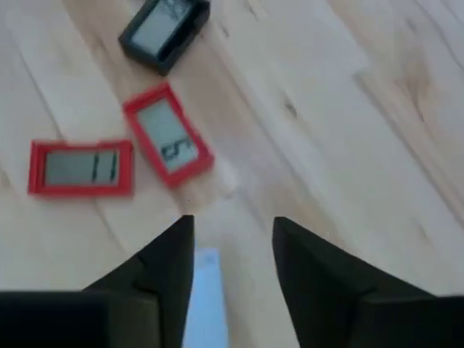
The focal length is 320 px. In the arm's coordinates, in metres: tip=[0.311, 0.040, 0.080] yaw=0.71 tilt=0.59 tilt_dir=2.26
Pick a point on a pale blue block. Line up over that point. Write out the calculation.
Pale blue block: pixel (205, 280)
Spot straight below the gripper: (220, 239)
Offset right in the picture: about -0.010 m
Offset up in the picture: about -0.024 m
Picture right, in the arm's axes = (cos(yaw), sin(yaw)) = (cos(0.71), sin(0.71)) = (0.758, 0.652)
Picture up, in the arm's axes = (-sin(yaw), cos(yaw)) = (-0.652, 0.758)
Move = offset right * picture right + offset up * picture up = -0.010 * (0.758, 0.652) + (-0.024) * (-0.652, 0.758) = (0.008, -0.025) m
Target = tip + move = (0.311, 0.040) + (0.008, -0.025) = (0.319, 0.015) m
Length of the move = sqrt(0.008^2 + (-0.025)^2) = 0.026 m
Lined up before moving (within 0.02 m)? 0.026 >= 0.02, so no
